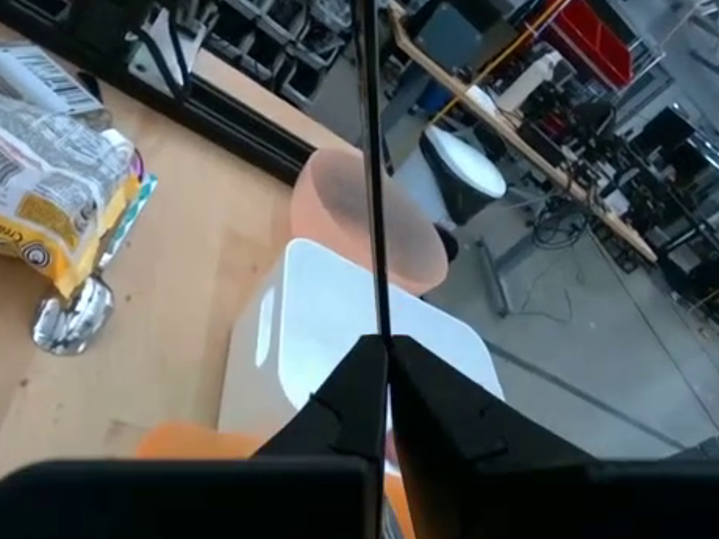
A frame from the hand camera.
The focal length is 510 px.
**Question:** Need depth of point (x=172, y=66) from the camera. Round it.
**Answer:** 0.5 m

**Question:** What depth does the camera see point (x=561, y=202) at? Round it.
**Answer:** 3.0 m

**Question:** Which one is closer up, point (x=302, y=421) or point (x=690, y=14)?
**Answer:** point (x=302, y=421)

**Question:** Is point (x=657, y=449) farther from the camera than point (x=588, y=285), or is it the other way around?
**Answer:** point (x=588, y=285)

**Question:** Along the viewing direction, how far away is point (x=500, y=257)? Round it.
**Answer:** 3.2 m

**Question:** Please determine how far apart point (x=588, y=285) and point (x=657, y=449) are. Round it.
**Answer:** 1.7 m

